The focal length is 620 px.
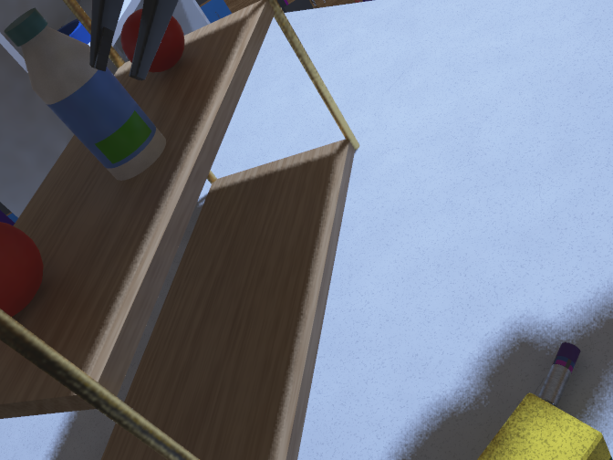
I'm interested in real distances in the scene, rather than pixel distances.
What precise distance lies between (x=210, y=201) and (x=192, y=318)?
0.21m

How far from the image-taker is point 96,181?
568 millimetres

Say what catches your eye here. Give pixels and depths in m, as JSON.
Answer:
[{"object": "battery", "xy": [559, 373], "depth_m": 0.458}, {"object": "bottle", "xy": [87, 98], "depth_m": 0.486}]

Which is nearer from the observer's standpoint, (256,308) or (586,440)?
(586,440)

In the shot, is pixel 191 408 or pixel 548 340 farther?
pixel 191 408

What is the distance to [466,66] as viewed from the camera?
2.671 feet

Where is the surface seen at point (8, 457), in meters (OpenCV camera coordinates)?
(-0.353, 0.270, 0.729)

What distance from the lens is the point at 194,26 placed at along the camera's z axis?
1161 millimetres

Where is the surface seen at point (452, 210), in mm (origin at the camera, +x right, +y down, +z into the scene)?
(152, -20, 647)

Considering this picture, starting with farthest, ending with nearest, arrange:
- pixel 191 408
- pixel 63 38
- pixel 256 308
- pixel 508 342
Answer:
1. pixel 256 308
2. pixel 191 408
3. pixel 508 342
4. pixel 63 38

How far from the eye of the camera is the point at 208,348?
66.1 cm

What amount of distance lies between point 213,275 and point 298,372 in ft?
0.70

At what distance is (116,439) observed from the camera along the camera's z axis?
63.5 cm

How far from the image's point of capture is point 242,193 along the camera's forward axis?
0.84m

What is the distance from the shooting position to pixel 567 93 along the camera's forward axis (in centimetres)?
68.2

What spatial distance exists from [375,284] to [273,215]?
0.631 ft

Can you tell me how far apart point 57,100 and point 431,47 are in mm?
576

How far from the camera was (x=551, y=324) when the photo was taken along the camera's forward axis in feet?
1.65
